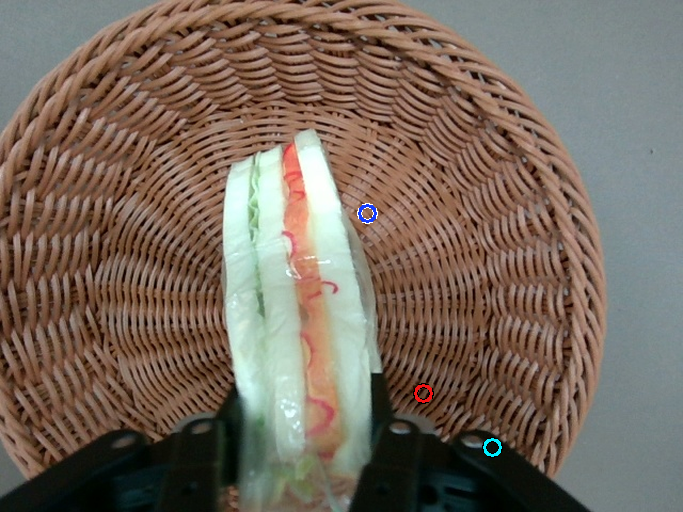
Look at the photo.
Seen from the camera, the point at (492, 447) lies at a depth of 10.5 centimetres.
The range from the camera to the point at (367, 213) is 22.1 centimetres.
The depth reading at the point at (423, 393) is 23.3 centimetres.
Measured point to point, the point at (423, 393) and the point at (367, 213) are 10.5 centimetres apart.
